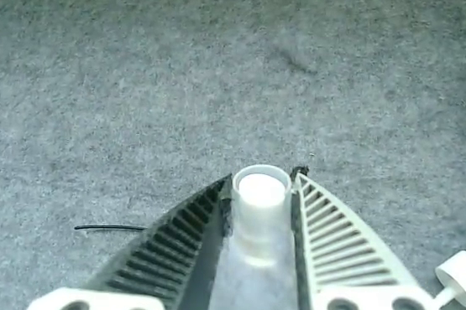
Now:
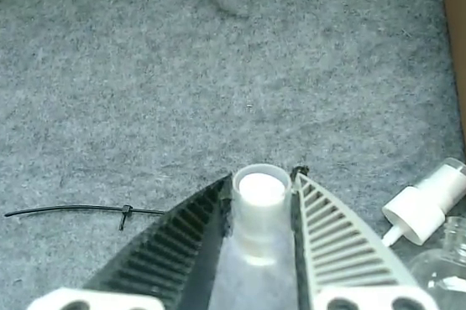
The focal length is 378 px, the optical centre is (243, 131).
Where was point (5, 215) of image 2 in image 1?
[74, 228]
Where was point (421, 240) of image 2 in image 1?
out of view
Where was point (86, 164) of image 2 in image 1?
[153, 190]
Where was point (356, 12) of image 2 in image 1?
[418, 80]
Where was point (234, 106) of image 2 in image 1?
[297, 153]
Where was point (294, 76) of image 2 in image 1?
[356, 132]
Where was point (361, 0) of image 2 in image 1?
[424, 69]
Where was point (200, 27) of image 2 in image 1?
[270, 76]
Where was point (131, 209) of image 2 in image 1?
hidden
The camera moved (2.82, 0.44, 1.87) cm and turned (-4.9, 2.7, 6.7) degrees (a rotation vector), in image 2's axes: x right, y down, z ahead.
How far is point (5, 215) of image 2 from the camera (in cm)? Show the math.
In image 1: (74, 228)
Lens distortion: small
With the camera's turn undone = (74, 228) rotated by (4.9, -2.7, -6.7) degrees = (67, 216)
Shift in x = 67 − 5 = 62 px
Pixels from centre = 67 − 243 = -176 px
Depth = (focal length × move right − pixels from centre × move ahead) / shift = (378 × 2.82 − (-176) × 1.87) / 62 = (1065.96 − (-329.12)) / 62 = 1395.08 / 62 = 22.5 cm
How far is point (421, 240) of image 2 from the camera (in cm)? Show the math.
In image 1: out of view, so can't triangulate
Depth by eye ≈ 17.1 cm
